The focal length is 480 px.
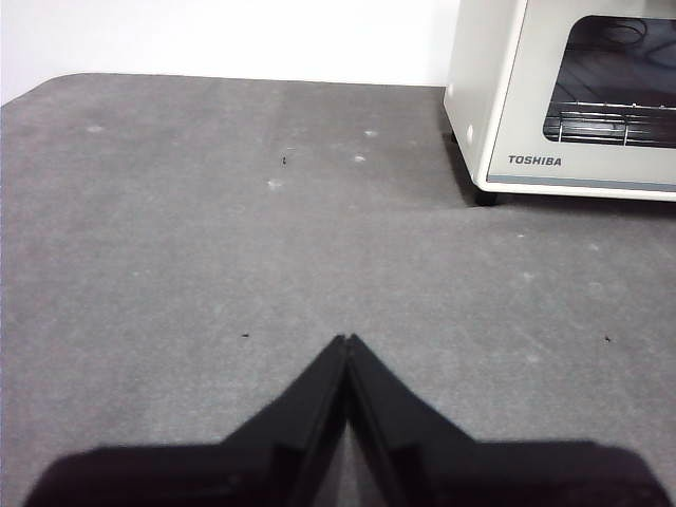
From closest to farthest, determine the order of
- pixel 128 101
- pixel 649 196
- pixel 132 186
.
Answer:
pixel 649 196
pixel 132 186
pixel 128 101

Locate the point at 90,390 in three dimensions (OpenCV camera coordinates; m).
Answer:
(-0.130, 0.069, 0.245)

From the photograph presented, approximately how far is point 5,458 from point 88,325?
0.09m

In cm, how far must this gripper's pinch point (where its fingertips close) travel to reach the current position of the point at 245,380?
14.7

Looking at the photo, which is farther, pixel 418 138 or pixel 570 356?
pixel 418 138

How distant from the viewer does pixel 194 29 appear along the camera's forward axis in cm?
64.7

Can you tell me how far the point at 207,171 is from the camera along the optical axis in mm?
447

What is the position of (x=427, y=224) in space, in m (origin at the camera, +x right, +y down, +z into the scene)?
(0.066, -0.024, 0.388)

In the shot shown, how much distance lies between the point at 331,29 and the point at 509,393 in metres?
0.56

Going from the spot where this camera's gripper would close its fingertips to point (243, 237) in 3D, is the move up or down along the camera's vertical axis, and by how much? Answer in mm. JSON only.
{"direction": "up", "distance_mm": 43}

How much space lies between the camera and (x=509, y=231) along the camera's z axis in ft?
1.26

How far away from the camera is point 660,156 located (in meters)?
0.37

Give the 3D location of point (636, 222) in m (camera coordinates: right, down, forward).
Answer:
(0.241, -0.027, 0.401)

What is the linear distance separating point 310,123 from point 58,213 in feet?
0.93

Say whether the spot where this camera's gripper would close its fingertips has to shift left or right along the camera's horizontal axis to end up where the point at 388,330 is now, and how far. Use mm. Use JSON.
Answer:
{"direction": "right", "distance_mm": 25}

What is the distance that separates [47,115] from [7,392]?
41.0cm

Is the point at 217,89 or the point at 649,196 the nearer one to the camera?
the point at 649,196

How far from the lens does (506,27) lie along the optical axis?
1.095ft

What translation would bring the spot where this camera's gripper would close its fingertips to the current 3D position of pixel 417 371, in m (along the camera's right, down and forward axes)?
(0.039, 0.035, 0.142)

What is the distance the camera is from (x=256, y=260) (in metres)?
0.34

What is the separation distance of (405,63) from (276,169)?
0.33 m

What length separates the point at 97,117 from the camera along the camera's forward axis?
21.31 inches

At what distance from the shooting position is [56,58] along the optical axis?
2.183 feet

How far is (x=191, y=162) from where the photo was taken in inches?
18.10

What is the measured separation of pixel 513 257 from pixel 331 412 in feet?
0.95

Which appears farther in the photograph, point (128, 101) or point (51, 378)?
point (128, 101)

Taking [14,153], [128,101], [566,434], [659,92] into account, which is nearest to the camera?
[566,434]
